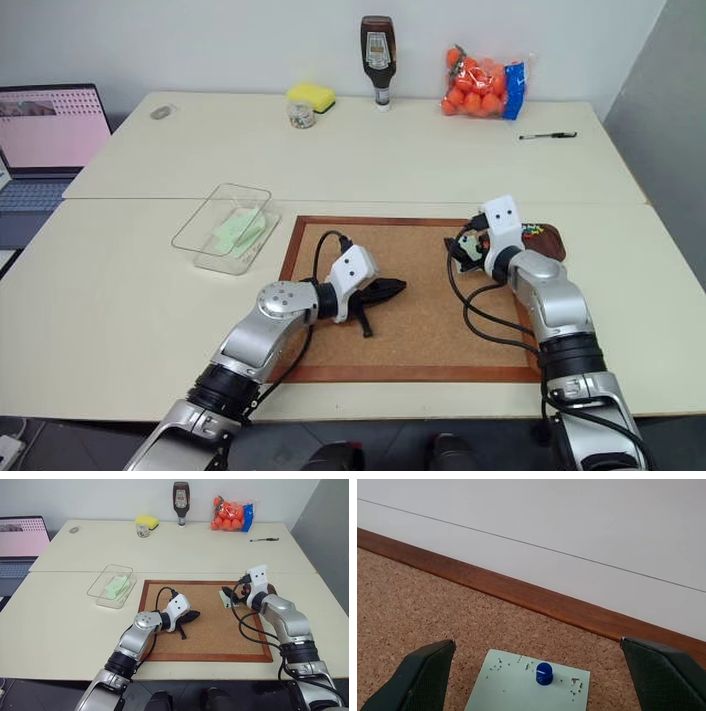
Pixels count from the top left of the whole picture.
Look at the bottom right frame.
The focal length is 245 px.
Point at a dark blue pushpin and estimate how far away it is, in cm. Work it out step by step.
Location: (543, 672)
Edges: (544, 662), (544, 685)
Span in pixels = 685 − 662 = 23 px
True span ≈ 1.0 cm
Distance from the camera = focal length × true span / span in pixels = 245 × 1.0 / 23 = 10.7 cm
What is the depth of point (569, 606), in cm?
14.1
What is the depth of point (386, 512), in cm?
23.3
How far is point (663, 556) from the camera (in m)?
0.188
